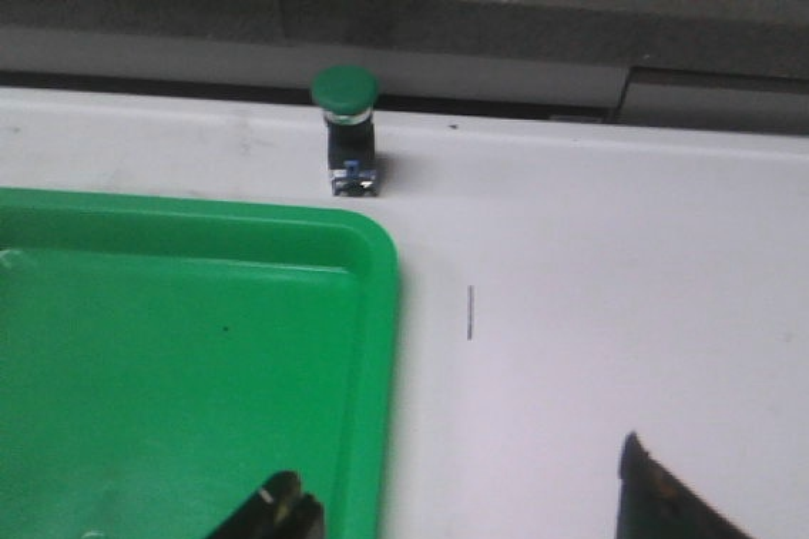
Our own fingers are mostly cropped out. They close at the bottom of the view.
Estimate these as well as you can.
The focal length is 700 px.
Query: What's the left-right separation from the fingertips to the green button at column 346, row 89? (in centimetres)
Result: Should be 6.5 cm to the left.
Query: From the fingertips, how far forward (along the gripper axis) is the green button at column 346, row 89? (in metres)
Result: Close to 0.322 m.
